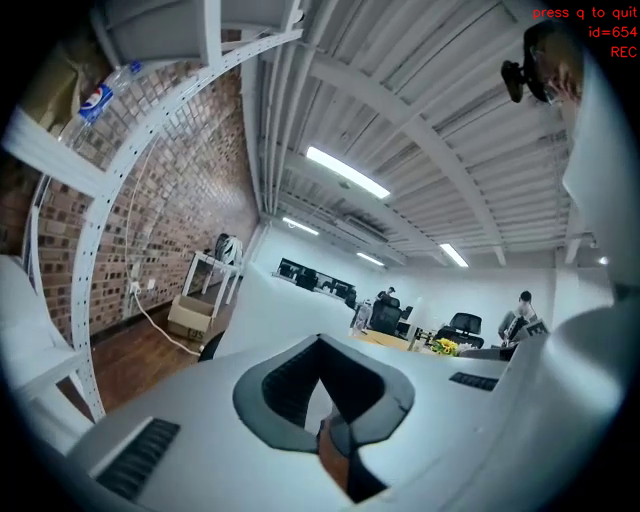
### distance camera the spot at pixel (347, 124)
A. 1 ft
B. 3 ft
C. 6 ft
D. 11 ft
C.

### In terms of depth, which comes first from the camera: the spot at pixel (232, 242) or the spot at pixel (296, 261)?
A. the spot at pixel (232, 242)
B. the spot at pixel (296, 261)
A.

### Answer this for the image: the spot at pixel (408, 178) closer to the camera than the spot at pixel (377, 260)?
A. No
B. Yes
B.

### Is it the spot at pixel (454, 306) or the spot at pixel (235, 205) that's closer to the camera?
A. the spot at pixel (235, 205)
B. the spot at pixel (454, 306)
A.

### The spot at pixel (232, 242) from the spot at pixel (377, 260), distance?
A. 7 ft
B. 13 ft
B.

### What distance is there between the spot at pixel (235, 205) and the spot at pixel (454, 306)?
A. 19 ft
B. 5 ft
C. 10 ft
A.

